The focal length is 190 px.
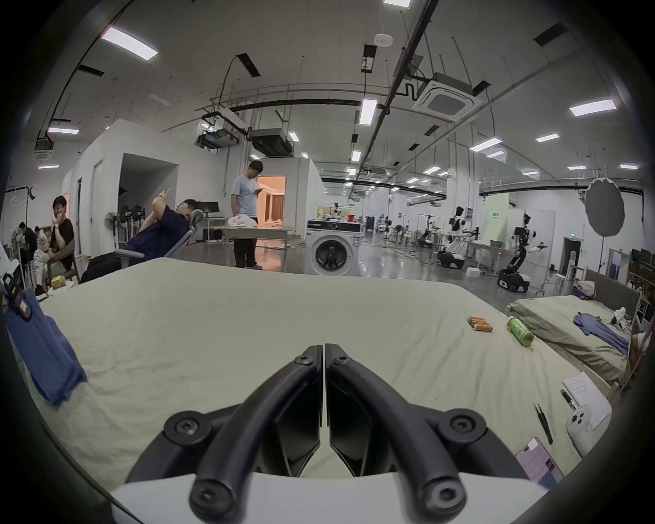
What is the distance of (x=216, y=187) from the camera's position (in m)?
5.851

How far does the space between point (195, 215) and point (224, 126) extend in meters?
5.980

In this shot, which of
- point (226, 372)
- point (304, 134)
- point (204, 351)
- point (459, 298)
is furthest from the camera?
point (304, 134)

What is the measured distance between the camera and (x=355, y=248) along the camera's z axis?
6.879ft

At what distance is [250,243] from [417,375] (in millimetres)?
2717

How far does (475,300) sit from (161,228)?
6.903 ft

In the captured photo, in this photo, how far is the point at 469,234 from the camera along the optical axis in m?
3.996

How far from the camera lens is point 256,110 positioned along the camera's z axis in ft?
17.384

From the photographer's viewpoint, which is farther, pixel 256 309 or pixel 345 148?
pixel 345 148

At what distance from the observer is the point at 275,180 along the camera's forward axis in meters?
6.969

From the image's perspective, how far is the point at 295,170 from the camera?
256.69 inches

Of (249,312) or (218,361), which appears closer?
(218,361)

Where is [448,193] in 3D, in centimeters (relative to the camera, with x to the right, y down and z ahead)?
(451.5, -255.6, 603.9)

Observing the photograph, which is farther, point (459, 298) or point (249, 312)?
point (459, 298)

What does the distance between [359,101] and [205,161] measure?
16.603 ft

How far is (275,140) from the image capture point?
5.097 metres

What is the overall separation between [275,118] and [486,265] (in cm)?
950.3

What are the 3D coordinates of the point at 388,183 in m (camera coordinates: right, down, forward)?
(2.636, -3.452, 7.758)

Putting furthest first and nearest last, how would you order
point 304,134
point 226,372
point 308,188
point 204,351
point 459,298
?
point 304,134
point 308,188
point 459,298
point 204,351
point 226,372

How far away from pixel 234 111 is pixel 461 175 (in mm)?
7447

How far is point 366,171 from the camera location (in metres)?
7.620

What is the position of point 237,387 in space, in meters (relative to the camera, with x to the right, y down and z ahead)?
(-0.167, 0.232, 0.287)

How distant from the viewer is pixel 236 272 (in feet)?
3.143
